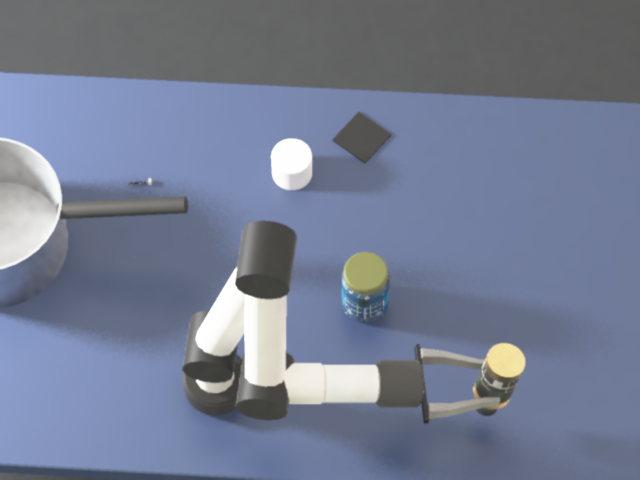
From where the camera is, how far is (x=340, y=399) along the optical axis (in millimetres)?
2987

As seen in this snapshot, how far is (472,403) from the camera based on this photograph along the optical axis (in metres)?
3.006

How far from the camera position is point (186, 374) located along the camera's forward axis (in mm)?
3042

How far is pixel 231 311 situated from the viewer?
2893mm

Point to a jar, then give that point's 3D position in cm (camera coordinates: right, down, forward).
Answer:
(365,287), at (5.9, 6.1, 310.9)

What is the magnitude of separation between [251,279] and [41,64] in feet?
4.990

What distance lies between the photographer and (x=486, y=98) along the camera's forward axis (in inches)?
131.93

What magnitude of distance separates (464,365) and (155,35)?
1374 mm

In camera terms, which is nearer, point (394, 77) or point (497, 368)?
point (497, 368)

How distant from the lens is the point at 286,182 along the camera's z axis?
3269mm

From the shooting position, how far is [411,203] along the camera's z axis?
327.5 centimetres

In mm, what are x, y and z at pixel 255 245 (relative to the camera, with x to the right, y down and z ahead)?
(-75, 6, 2786)

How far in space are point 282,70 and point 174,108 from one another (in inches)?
33.92

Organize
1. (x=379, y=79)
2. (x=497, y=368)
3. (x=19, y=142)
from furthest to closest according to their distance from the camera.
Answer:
(x=379, y=79), (x=19, y=142), (x=497, y=368)

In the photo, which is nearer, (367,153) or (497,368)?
(497,368)

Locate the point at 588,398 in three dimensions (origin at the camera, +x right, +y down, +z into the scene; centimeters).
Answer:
(35.0, 20.7, 313.8)

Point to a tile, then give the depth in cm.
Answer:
(361,137), 332.0 cm

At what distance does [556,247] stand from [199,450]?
557mm

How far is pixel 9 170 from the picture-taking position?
10.706 feet
